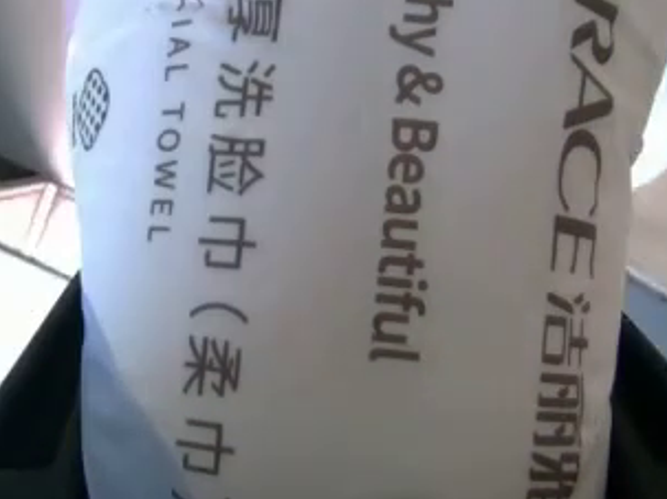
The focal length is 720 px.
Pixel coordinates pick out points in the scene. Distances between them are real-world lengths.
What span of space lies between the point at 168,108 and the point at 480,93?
33 mm

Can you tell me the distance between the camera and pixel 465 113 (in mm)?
76

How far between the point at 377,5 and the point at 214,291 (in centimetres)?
3.4

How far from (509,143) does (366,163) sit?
0.015 metres

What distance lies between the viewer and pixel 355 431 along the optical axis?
7.3 centimetres

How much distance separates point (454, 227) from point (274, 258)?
1.9 cm

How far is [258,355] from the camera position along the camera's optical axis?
7.4 cm

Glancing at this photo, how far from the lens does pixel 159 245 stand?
0.077 meters

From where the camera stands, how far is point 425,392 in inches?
2.90

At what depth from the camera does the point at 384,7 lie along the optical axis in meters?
0.076

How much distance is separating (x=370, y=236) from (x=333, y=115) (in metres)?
0.014

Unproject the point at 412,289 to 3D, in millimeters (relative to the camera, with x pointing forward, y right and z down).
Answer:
(74, 8, 4)

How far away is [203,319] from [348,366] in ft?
0.052

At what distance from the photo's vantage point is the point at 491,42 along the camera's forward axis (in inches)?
2.98

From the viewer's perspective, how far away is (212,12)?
78 millimetres

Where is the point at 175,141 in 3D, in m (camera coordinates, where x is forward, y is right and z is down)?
(0.078, -0.017, -0.012)

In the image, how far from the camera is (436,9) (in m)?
0.075

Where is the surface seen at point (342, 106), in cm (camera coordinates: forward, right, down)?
(7.7, 0.1, -1.5)
